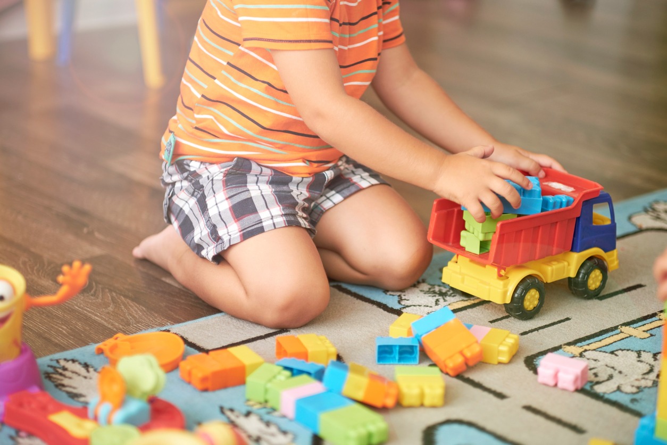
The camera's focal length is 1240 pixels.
**Question:** Work out how far the toy dump truck is from the camera's viewpoint. Tell me briefly.
**Answer:** Roughly 1.37m from the viewpoint.

**Question:** Work out how far the surface at x=372, y=16 is from the camera's viewpoint. Tell me briefly.
**Answer:** Roughly 1.45m from the viewpoint.

**Question:** Work out how far the pink building block @ x=563, y=371 is from the camera's viewpoint. Tell me briefly.
**Answer:** Roughly 1.23m from the viewpoint.

